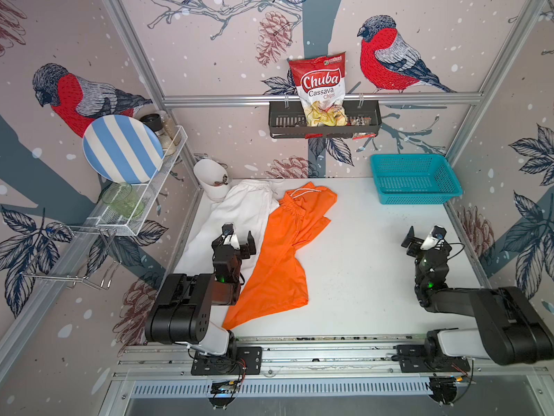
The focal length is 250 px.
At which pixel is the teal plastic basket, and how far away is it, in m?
(400, 179), 1.235 m
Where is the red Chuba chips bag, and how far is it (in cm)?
(319, 81), 81.0 cm
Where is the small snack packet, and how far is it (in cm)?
(355, 121), 92.4 cm
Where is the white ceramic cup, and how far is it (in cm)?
(214, 178), 116.5 cm
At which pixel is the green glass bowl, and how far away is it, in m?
(121, 197), 0.704 m
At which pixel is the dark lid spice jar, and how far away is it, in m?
(155, 121), 0.804 m
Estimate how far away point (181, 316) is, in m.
0.452
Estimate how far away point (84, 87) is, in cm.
65.8
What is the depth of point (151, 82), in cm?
87.5
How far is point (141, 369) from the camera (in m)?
0.749
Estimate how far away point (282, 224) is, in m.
1.006
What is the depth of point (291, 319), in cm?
85.0
